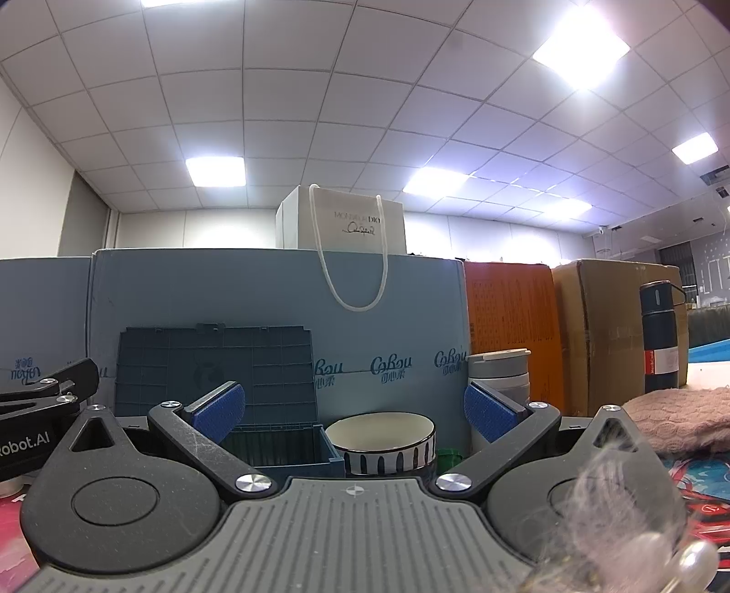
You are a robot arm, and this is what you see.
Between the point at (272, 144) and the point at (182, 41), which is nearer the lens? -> point at (182, 41)
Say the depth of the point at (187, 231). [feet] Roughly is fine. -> 12
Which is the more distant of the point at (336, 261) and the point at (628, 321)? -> point at (628, 321)
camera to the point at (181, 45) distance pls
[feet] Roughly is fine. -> 5
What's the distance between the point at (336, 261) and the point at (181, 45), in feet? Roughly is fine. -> 7
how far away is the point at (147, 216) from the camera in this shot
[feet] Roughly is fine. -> 12
